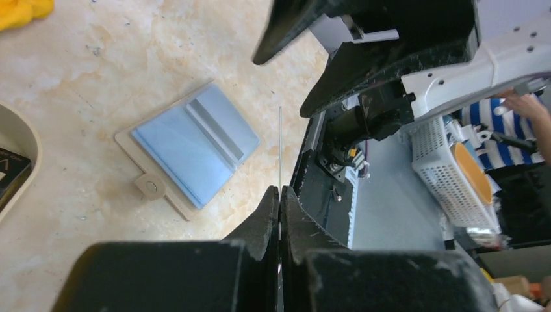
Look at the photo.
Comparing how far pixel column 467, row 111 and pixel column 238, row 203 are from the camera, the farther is pixel column 467, row 111.
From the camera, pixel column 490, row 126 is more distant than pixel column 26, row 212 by 46.8 inches.
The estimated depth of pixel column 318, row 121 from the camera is 19.8 inches.
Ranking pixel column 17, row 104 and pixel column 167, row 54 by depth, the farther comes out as pixel column 167, row 54.
